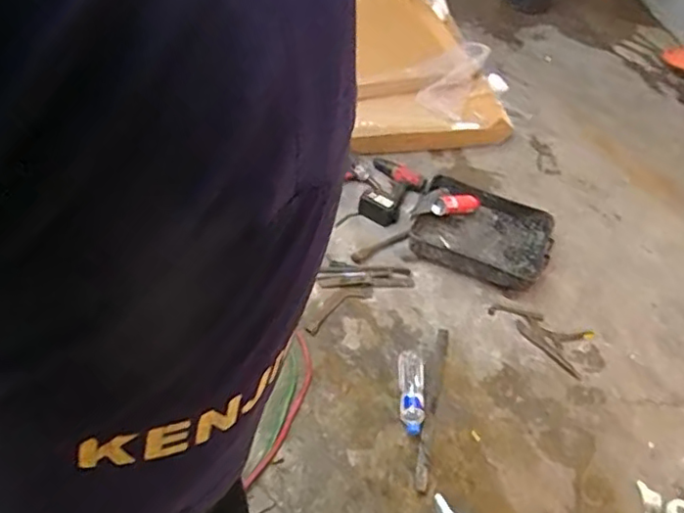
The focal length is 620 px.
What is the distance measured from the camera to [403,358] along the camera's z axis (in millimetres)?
1596

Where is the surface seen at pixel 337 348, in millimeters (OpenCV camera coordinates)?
(-13, 240, 1613)

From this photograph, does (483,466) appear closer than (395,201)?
Yes

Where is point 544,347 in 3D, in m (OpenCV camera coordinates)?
(0.545, 0.244, 1.655)

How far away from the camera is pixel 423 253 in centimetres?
176.9

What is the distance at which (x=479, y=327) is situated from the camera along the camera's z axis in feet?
5.505

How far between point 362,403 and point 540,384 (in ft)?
1.539

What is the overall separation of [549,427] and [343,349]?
54.5 cm

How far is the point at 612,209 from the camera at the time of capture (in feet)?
6.588

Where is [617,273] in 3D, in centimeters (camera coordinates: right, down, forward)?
(82.7, 5.1, 184.3)

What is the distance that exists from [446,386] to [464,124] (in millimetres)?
942

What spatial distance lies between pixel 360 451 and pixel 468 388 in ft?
1.069

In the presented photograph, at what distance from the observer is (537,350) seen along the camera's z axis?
165.0 centimetres

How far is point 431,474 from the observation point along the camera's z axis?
1452 millimetres

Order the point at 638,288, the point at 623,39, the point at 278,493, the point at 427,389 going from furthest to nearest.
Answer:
the point at 623,39, the point at 638,288, the point at 427,389, the point at 278,493

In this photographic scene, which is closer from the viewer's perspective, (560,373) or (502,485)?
(502,485)

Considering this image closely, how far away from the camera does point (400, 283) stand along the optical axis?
1738 millimetres

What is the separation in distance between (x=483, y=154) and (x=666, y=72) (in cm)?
94.2

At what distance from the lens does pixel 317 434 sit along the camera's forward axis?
1473mm

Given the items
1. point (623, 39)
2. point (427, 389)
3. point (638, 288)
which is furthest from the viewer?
point (623, 39)

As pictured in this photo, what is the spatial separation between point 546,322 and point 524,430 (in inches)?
12.59

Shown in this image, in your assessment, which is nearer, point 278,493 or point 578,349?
point 278,493

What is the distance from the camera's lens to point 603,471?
1.447m
